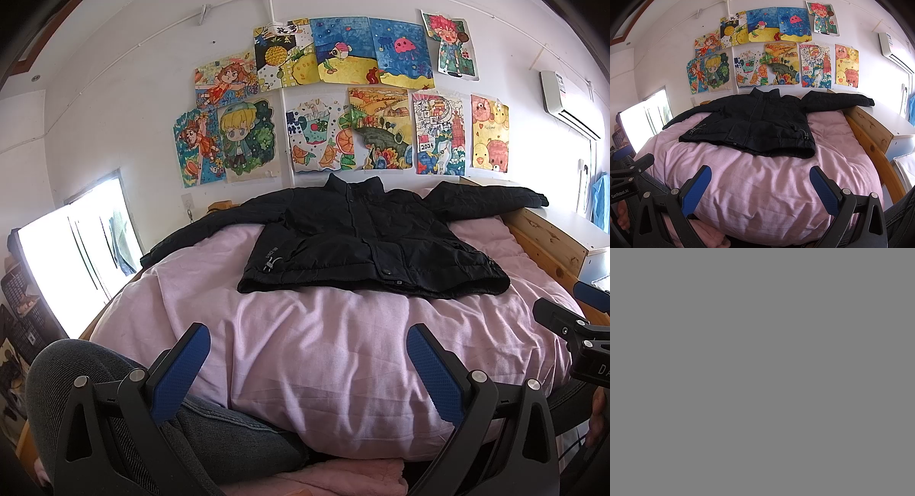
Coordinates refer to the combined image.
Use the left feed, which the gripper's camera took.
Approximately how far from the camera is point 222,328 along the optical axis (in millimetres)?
244

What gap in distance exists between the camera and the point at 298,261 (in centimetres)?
33.4

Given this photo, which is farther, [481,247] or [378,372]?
[481,247]

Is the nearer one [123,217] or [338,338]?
[338,338]

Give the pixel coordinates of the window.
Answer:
(73,244)

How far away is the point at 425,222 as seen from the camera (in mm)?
602

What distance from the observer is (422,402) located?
0.175 metres

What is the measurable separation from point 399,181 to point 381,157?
5.02 inches

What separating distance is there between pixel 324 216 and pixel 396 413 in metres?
0.531

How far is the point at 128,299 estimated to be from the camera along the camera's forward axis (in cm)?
28.0

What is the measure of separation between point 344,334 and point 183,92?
119.8cm

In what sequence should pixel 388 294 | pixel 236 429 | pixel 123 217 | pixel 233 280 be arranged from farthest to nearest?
pixel 123 217
pixel 233 280
pixel 388 294
pixel 236 429

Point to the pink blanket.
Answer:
(336, 343)

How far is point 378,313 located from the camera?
0.842ft

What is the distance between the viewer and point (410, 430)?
16.6 centimetres

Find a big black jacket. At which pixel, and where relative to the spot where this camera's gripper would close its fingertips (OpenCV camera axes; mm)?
(366,244), offset (96, -55, 222)

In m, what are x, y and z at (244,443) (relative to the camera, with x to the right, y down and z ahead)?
(-0.052, 0.162, 0.153)

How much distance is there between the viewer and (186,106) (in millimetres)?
832

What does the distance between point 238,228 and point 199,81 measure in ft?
2.672

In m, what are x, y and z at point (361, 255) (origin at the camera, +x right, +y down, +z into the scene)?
(0.082, -0.004, 0.327)
